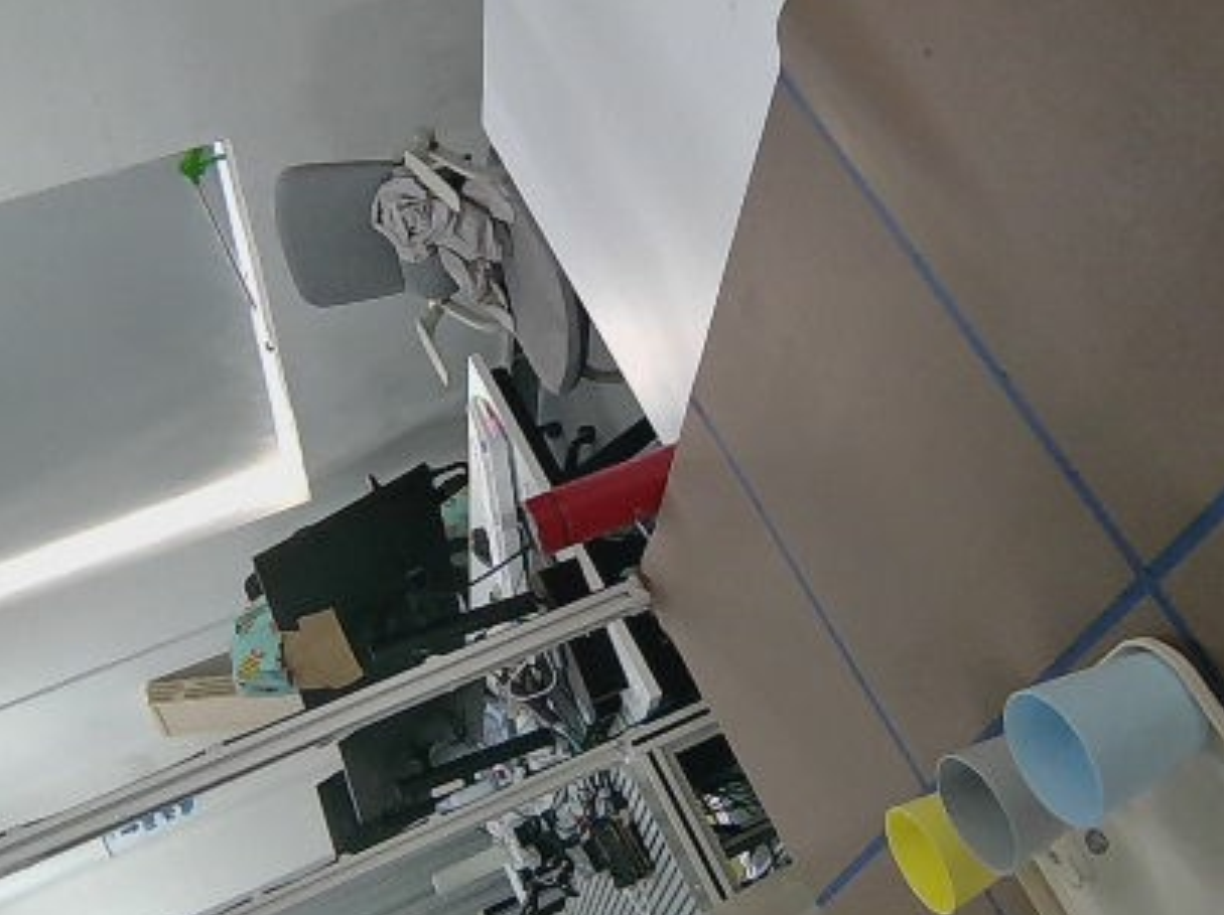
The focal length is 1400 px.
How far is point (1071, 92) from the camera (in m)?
0.672
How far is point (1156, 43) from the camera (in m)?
0.611
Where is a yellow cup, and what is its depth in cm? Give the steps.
Pixel: (944, 874)
Opposite edges: (898, 807), (968, 902)
Size in pixels = √((968 - 898)² + (902 - 807)²) = 118 px
Physical size ≈ 7.7 cm
Depth = focal length × physical size / size in pixels = 1400 × 7.7 / 118 = 91.4 cm
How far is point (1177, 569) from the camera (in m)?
0.723
